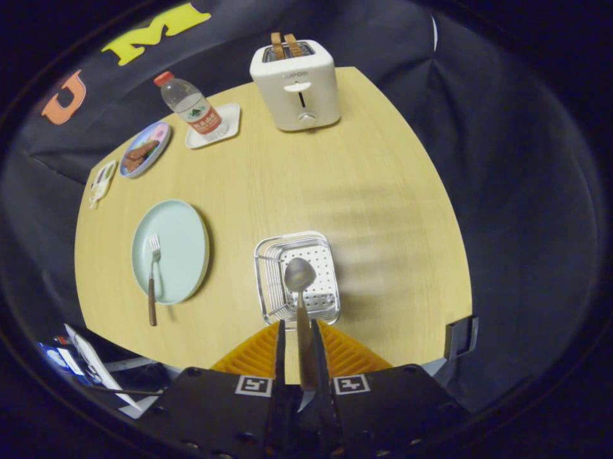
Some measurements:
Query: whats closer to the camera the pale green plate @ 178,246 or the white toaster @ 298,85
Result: The white toaster is nearer.
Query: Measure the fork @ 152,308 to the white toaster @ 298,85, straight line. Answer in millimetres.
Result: That's roughly 457 mm.
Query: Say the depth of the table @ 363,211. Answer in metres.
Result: 0.294 m, roughly.
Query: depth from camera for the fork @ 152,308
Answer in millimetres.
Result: The fork @ 152,308 sits about 245 mm away.
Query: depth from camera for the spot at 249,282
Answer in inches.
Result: Approximately 11.3 in.
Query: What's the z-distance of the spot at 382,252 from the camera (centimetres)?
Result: Roughly 27.1 cm from the viewpoint.
